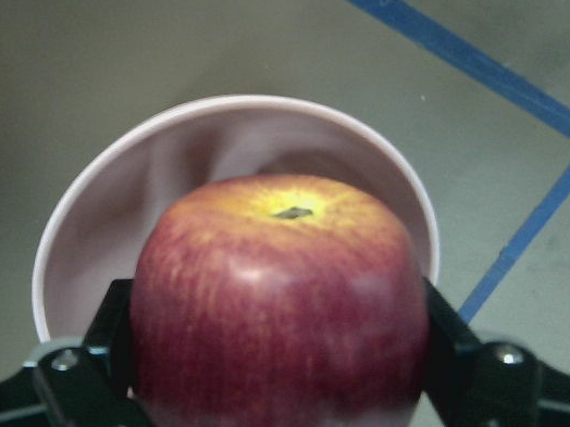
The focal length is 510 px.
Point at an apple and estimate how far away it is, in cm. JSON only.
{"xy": [279, 310], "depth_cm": 11.0}
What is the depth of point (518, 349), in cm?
10.5
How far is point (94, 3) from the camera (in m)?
0.165
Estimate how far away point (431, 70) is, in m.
0.191
